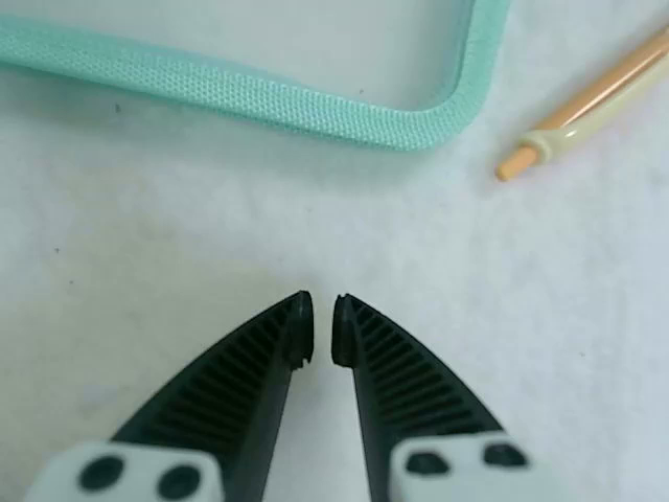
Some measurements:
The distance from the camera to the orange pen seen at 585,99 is 16.8 centimeters.
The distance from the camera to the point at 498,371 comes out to 16.7 centimeters.
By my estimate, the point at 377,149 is 16.8 centimeters from the camera.
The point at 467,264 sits 16.8 centimeters from the camera.
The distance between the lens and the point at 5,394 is 15.5 centimeters.
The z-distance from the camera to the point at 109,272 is 16.1 centimeters.
